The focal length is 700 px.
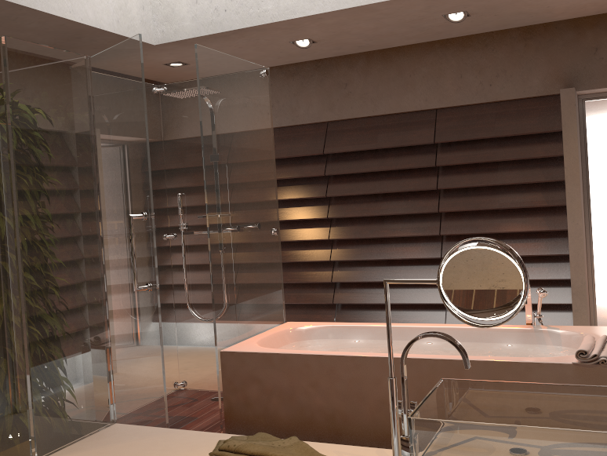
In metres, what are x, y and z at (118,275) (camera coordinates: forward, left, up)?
(3.86, 1.04, -0.26)

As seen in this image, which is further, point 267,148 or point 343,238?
point 343,238

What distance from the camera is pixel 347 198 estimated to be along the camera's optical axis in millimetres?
6146

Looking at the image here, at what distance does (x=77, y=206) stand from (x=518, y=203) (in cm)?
413

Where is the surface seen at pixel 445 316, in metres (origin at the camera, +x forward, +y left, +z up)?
(5.82, -1.17, -0.73)

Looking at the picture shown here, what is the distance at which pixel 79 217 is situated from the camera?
2151mm

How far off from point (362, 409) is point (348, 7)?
2463 mm

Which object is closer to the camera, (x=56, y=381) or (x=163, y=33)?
(x=56, y=381)

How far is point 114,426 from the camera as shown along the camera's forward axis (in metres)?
2.24

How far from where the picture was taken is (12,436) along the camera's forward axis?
198 cm

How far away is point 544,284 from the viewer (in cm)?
553

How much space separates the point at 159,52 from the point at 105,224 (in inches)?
72.5

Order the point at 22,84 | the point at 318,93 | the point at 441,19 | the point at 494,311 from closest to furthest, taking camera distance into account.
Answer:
the point at 494,311
the point at 22,84
the point at 441,19
the point at 318,93

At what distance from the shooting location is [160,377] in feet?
11.7

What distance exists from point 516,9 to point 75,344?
151 inches

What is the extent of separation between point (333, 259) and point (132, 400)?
2.70 meters

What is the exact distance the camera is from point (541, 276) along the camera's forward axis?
5.46m

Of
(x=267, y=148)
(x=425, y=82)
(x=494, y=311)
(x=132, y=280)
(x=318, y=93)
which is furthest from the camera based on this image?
(x=318, y=93)

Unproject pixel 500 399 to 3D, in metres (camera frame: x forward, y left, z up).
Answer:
(1.76, -0.49, -0.43)

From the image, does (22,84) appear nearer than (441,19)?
Yes

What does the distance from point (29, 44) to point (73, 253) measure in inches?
24.8

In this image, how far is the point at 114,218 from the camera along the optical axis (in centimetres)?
385

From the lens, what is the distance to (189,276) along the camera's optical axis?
4956 mm
